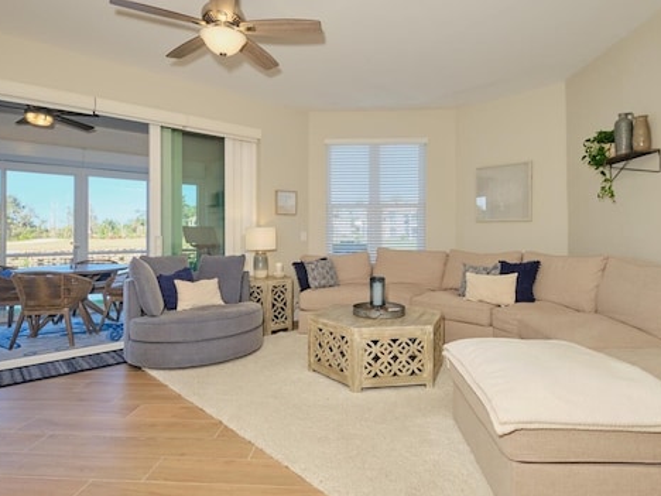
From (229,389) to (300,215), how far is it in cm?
299

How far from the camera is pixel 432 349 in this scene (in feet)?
9.94

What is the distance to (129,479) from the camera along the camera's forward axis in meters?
1.98

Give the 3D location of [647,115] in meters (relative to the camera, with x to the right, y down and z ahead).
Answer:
(2.58, -1.08, 3.20)

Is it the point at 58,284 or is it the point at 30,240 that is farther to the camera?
the point at 30,240

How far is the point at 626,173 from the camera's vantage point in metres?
3.51

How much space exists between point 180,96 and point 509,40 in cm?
337

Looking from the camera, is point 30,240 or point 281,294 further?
point 30,240

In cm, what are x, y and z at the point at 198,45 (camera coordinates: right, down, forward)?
(-92, -141, 279)

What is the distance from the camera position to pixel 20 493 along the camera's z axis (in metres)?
1.89

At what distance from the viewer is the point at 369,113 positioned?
218 inches

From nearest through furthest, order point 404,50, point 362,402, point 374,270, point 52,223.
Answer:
1. point 362,402
2. point 404,50
3. point 374,270
4. point 52,223

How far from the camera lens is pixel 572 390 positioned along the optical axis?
1.57 meters

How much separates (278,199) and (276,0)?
111 inches

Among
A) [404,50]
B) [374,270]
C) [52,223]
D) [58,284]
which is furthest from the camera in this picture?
[52,223]

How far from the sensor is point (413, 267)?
16.5 ft

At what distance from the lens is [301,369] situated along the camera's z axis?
136 inches

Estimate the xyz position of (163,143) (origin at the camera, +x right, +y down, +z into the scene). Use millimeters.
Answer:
(-1826, -1149, 4451)

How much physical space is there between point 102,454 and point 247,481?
2.78 feet

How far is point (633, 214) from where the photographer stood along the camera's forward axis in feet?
11.3

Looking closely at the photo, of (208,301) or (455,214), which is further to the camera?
(455,214)

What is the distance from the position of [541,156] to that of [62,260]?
687 centimetres

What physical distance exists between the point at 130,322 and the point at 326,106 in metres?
3.52
